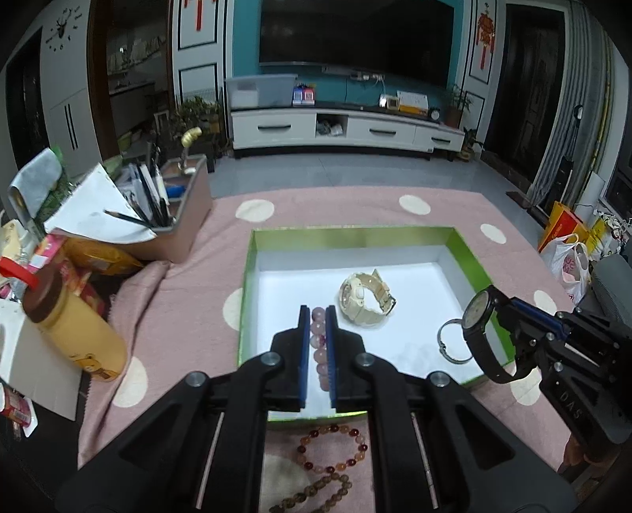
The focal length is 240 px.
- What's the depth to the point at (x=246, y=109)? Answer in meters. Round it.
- 1.43 m
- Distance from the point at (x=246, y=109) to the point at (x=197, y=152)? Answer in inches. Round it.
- 18 in
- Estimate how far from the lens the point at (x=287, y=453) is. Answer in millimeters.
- 163 mm
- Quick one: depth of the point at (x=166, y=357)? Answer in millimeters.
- 218 mm
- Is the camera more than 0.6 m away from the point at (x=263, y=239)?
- no
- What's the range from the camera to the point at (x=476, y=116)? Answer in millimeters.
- 1938 mm
